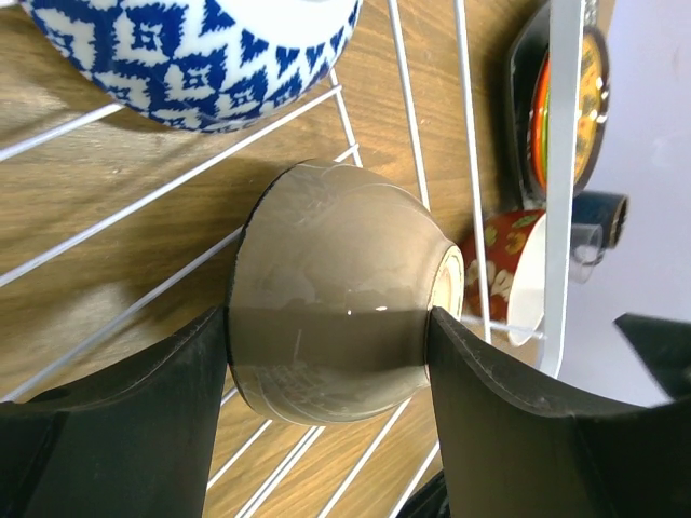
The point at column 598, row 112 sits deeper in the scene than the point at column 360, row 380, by 11.8 in.
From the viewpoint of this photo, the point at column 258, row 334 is 5.3 in away.
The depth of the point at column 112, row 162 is 6.0 in.
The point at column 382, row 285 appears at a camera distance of 5.3 in.
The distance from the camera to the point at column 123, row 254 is 6.4 in.
